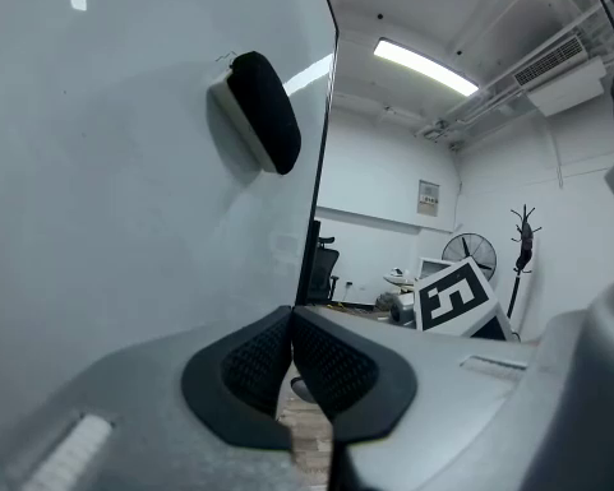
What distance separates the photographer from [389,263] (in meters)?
3.177

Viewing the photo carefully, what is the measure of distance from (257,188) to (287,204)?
88 mm

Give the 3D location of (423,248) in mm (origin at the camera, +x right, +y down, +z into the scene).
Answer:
(2067, 91, 3219)

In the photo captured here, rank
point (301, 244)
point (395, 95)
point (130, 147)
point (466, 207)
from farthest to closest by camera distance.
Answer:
point (466, 207) → point (395, 95) → point (301, 244) → point (130, 147)

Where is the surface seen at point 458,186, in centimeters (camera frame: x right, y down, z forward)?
(296.5, -102.8, 312.5)

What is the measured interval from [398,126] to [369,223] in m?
1.817

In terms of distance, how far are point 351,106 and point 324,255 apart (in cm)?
236.8

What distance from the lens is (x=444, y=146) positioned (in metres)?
2.995

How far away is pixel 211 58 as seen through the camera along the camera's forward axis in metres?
0.096

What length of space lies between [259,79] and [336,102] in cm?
321.7

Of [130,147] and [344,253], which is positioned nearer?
[130,147]

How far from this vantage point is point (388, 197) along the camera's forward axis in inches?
117.31

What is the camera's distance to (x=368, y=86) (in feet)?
7.327

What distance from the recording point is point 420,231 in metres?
3.167

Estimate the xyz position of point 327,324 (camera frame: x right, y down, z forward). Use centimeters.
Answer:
(0.9, 3.6, 8.6)

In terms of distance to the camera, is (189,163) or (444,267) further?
(444,267)

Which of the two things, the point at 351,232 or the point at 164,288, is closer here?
the point at 164,288

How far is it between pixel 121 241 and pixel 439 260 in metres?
2.585

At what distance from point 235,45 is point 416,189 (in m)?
3.604

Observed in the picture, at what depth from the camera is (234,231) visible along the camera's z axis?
0.182 m

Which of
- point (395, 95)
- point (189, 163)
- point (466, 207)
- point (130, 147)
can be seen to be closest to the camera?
point (130, 147)

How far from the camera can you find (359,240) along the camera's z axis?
9.984ft

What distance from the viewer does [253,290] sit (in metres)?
0.240
